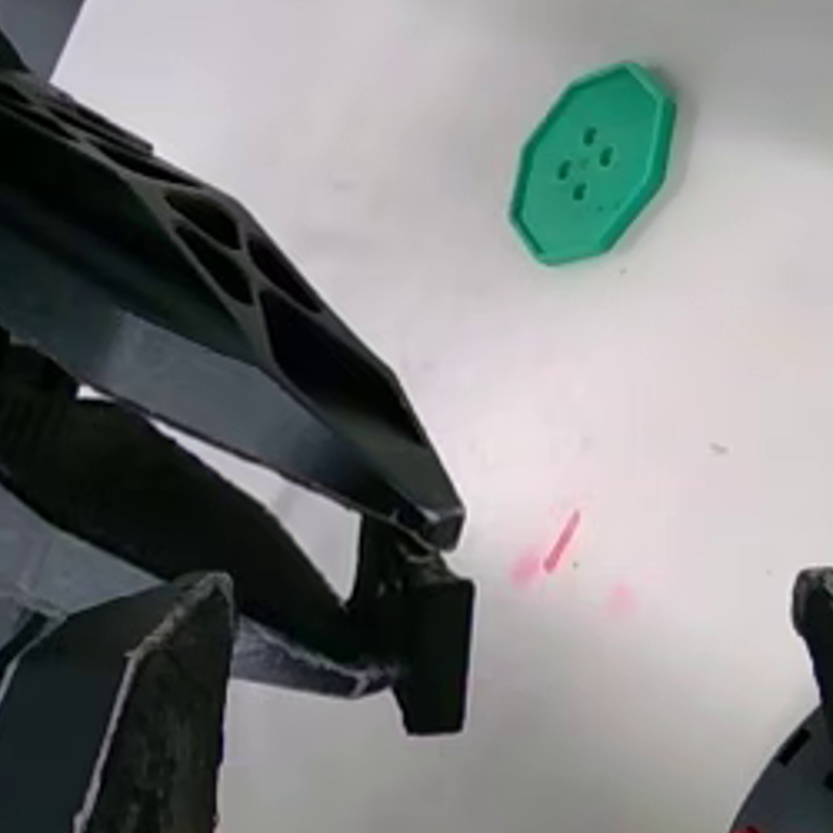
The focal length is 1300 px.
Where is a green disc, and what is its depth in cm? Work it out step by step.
Position in the image: (598, 151)
Endpoints: (530, 248), (658, 77)
Size in the image = sqrt((658 - 530)**2 + (248 - 77)**2) = 214 px
Actual size ~ 4.6 cm
Distance from the camera = focal length * actual size / size in the image = 1300 * 4.6 / 214 = 27.9 cm
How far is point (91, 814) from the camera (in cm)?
6.6
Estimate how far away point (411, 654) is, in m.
0.105
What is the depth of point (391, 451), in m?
0.108
